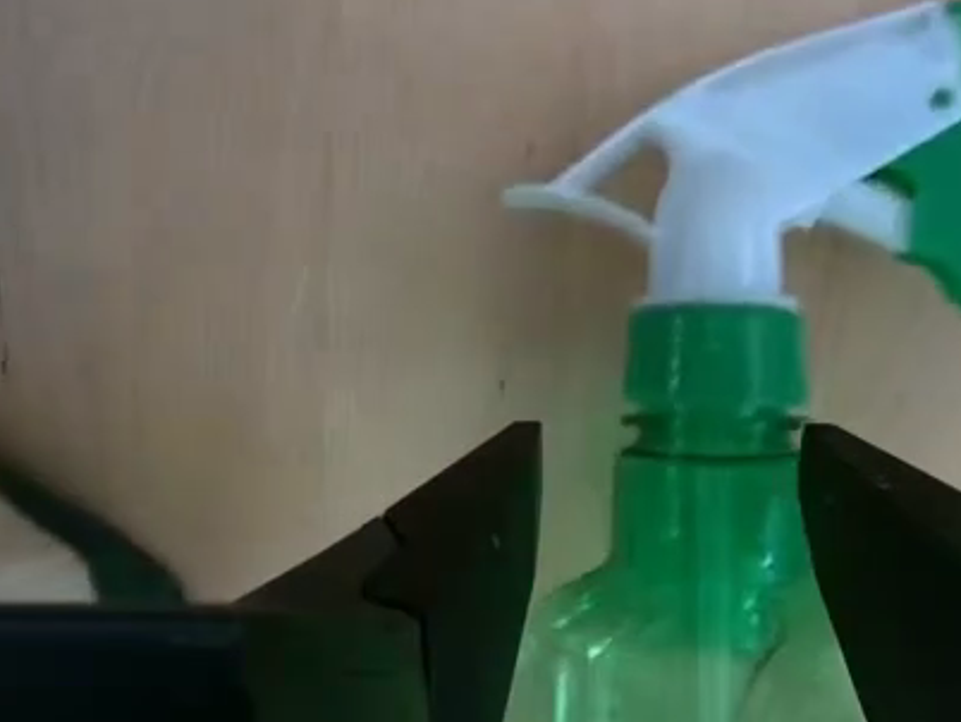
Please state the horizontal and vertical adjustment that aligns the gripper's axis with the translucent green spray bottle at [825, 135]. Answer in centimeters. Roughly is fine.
The gripper should go 3 centimetres right and 4 centimetres up.
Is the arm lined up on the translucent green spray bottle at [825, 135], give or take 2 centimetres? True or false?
False
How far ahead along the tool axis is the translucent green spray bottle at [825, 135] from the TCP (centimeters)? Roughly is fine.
The translucent green spray bottle at [825, 135]: 3 centimetres.
